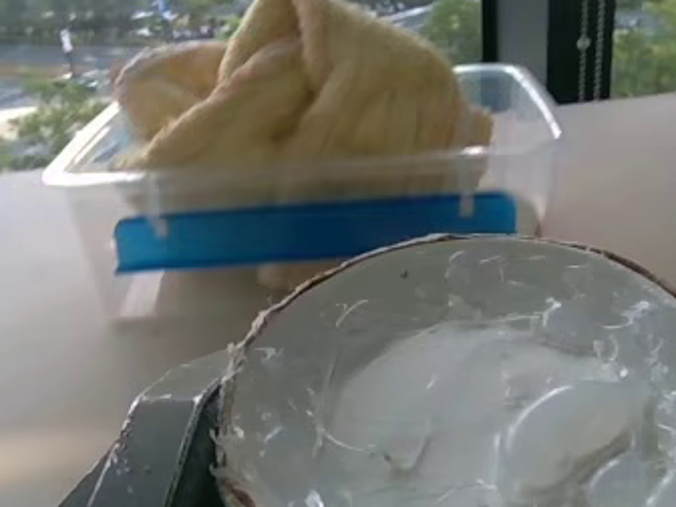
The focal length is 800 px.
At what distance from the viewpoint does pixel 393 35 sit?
306 millimetres

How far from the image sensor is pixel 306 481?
0.225ft

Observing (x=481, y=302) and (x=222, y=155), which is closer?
(x=481, y=302)

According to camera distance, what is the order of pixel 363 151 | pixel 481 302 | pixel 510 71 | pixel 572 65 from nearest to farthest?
1. pixel 481 302
2. pixel 363 151
3. pixel 510 71
4. pixel 572 65

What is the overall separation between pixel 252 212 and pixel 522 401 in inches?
9.08

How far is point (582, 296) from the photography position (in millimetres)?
82

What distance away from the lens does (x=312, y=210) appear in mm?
295

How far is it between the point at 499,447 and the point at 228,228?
0.776 feet

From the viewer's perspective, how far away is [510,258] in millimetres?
88

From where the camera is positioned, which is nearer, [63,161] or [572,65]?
[63,161]

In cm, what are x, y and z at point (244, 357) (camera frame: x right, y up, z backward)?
(-0.9, -1.0, -8.0)

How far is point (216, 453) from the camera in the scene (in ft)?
0.237

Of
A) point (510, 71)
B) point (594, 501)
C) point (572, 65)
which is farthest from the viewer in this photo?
point (572, 65)

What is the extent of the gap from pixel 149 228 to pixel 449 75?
0.127 metres

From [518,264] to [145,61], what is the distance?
30.5 cm

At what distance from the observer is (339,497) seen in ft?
0.220

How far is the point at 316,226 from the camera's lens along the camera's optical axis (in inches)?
11.65

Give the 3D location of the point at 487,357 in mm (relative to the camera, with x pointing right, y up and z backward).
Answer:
(15, -10, -78)

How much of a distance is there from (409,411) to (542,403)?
0.012m

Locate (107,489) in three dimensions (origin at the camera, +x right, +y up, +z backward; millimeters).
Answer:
(-20, -20, -68)

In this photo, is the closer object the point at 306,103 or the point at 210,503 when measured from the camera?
the point at 210,503

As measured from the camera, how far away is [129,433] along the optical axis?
0.244ft

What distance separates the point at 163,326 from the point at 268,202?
0.070 m
